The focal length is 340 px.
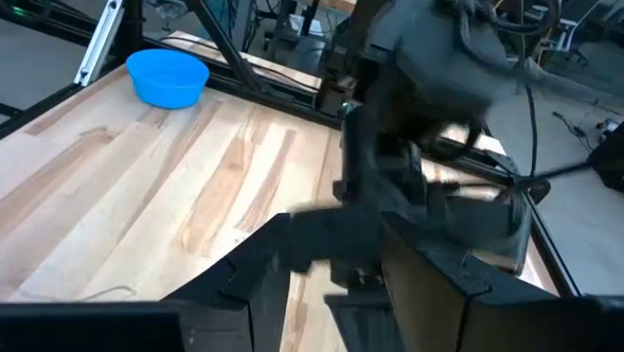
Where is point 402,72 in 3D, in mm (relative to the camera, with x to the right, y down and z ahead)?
(47, -54, 181)

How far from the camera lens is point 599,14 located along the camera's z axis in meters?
4.182

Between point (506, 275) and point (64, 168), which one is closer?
point (506, 275)

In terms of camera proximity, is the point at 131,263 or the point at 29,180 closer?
the point at 131,263

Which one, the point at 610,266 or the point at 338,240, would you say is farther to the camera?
the point at 610,266

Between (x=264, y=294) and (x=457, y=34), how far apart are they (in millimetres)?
169

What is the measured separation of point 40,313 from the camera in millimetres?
35

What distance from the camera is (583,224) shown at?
2.338 meters

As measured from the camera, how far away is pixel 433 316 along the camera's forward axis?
0.232 feet

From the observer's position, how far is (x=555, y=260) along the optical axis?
1.627ft

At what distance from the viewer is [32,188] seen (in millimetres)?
356

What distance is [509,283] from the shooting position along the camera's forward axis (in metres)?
0.063

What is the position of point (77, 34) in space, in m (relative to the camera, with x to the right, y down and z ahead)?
(-0.403, -0.243, 0.584)

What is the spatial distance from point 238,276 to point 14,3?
784 millimetres

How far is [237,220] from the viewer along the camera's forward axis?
0.405 m

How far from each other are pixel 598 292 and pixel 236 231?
227.0 centimetres

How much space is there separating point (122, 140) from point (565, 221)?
271.6 cm

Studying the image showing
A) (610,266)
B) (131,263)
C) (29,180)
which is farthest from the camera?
(610,266)

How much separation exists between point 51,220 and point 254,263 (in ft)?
1.186

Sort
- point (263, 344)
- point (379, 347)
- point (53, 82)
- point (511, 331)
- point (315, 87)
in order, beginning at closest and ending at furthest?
point (511, 331) → point (263, 344) → point (379, 347) → point (53, 82) → point (315, 87)

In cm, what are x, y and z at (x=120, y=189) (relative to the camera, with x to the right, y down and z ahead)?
(-21.7, 1.5, 38.8)

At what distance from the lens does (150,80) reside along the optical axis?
542mm

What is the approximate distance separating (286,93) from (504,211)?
49.2cm
